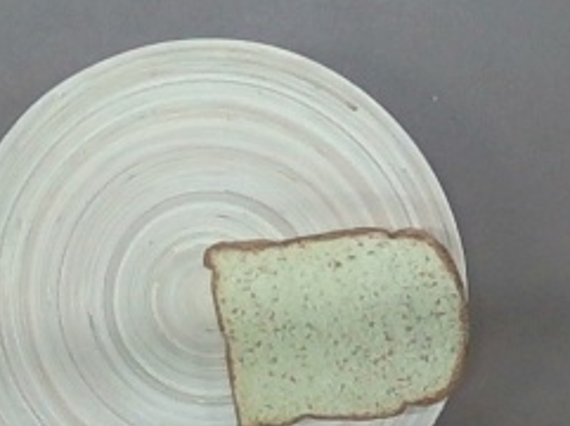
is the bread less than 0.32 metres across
yes
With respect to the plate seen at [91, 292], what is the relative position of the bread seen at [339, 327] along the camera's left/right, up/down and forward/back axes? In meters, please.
0.146 metres right / 0.021 metres down / 0.032 metres back
